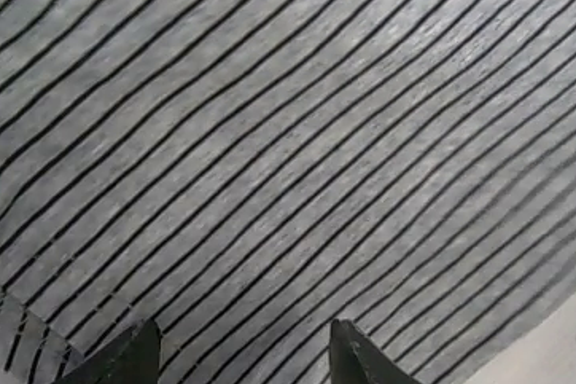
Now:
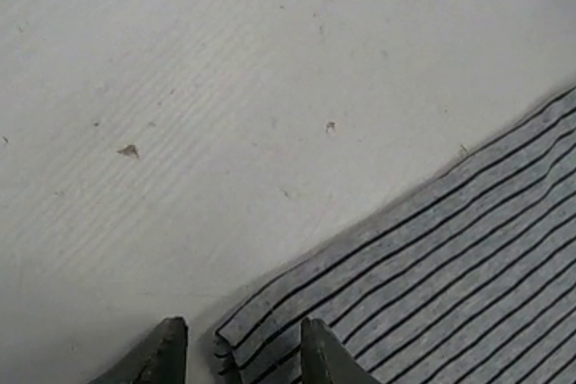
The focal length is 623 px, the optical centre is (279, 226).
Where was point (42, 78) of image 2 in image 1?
out of view
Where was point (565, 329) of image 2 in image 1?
out of view
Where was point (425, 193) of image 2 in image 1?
out of view
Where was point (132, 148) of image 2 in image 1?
out of view
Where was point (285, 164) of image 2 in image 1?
out of view
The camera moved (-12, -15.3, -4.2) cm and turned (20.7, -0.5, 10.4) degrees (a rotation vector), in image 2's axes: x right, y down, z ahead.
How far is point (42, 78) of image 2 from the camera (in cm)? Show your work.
Match in image 1: out of view, so can't triangulate
Depth by eye ≈ 14.7 cm
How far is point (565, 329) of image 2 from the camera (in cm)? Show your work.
Match in image 1: out of view, so can't triangulate
Depth by eye ≈ 19.6 cm
